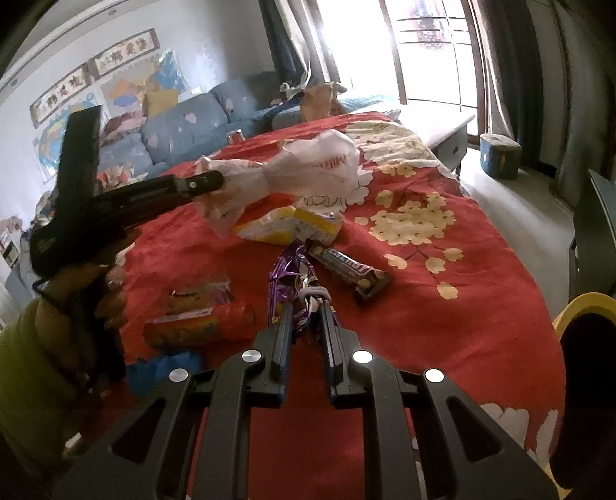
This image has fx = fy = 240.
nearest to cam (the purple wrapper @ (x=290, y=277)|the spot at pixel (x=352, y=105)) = the purple wrapper @ (x=290, y=277)
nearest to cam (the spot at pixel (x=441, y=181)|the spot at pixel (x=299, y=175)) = the spot at pixel (x=299, y=175)
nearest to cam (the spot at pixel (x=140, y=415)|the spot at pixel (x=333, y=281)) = the spot at pixel (x=140, y=415)
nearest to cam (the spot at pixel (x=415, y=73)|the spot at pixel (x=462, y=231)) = the spot at pixel (x=462, y=231)
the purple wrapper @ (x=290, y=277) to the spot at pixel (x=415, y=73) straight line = 2447 mm
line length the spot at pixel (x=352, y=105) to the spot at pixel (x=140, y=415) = 1827 mm
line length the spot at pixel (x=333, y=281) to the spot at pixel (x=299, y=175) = 99 mm
